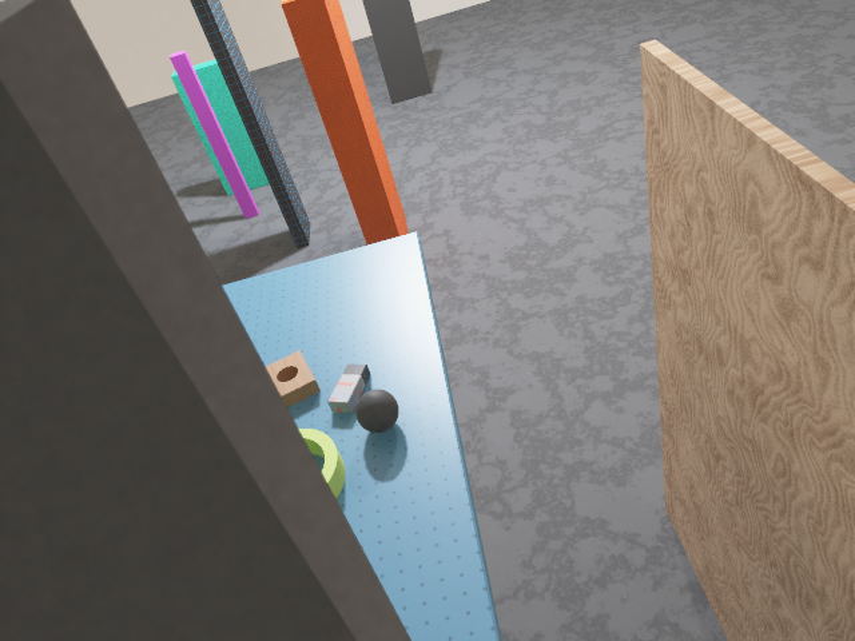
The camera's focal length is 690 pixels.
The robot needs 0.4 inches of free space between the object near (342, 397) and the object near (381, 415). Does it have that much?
yes
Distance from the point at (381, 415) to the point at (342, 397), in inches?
2.9
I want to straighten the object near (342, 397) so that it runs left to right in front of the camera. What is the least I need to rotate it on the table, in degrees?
73
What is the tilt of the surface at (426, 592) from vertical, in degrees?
90
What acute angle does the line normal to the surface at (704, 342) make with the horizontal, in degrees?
0
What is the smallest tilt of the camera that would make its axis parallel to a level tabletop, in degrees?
37
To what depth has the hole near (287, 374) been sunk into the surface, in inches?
0.6
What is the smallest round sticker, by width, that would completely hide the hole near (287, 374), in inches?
1.0
